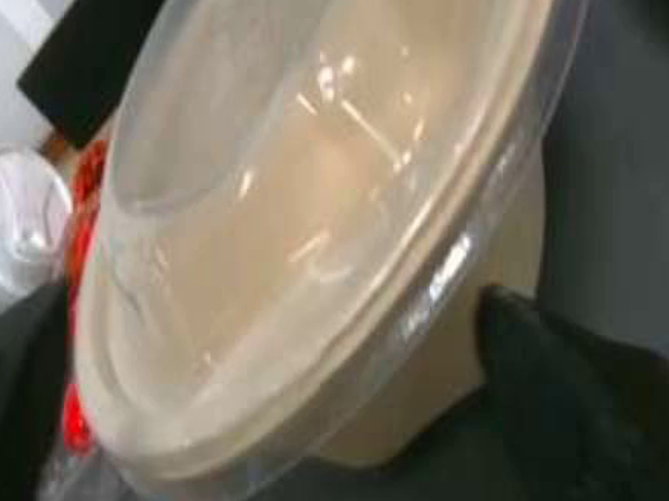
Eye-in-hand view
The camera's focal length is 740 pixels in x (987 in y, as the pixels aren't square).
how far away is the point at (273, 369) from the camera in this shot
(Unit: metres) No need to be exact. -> About 0.13 meters
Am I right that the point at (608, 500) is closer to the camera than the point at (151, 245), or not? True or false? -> True
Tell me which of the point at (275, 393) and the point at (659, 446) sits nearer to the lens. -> The point at (659, 446)
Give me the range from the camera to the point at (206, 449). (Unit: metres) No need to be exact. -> About 0.13 meters
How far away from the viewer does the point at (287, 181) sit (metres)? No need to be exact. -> About 0.14 meters
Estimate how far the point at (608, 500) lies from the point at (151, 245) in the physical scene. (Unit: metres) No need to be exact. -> About 0.09 meters
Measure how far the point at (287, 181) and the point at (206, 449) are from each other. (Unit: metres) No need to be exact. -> About 0.04 meters
